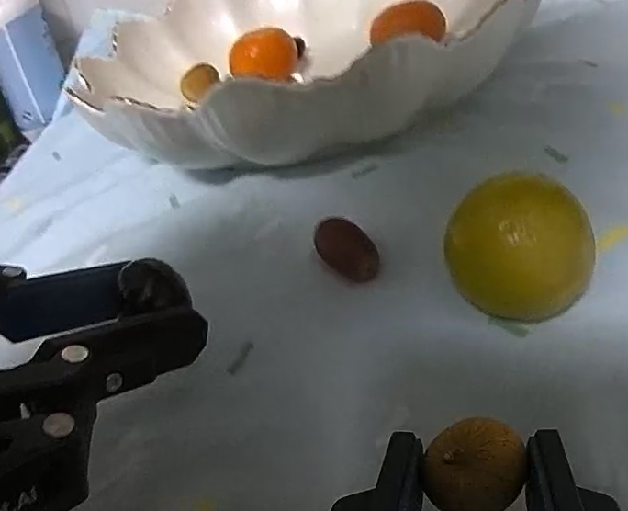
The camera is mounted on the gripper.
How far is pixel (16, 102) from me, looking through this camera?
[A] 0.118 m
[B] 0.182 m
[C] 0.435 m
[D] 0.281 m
[C]
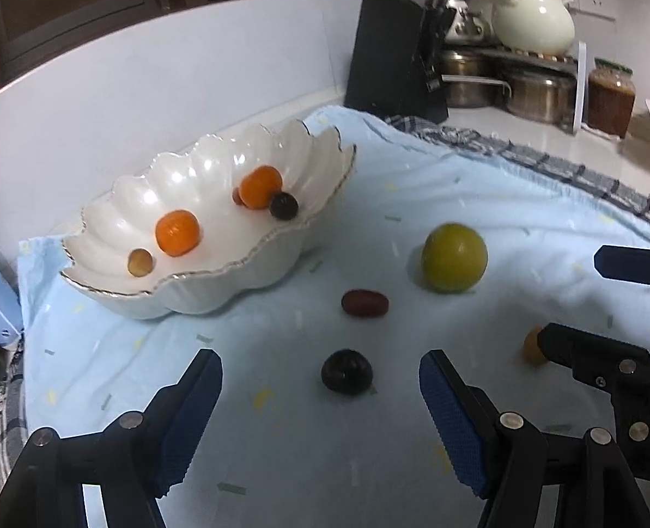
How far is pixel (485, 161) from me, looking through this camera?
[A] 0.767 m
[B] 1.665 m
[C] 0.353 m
[C]
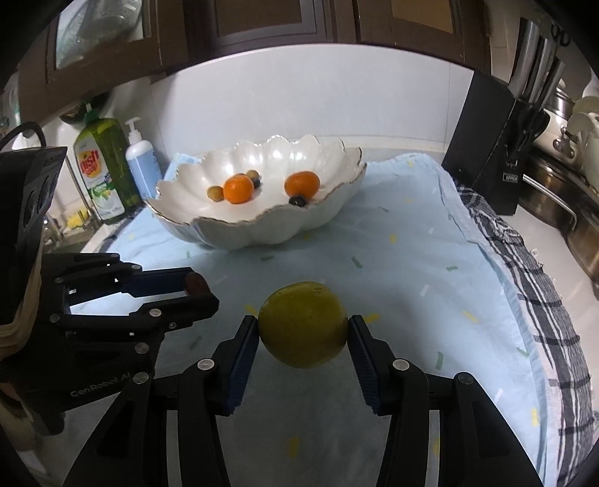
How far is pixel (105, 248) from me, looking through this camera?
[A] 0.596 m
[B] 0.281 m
[B]
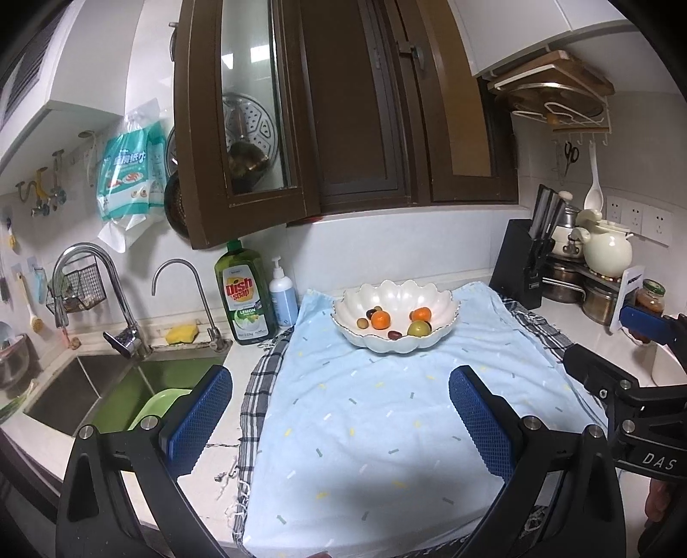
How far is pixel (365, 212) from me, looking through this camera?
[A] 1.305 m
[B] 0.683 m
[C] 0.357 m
[B]
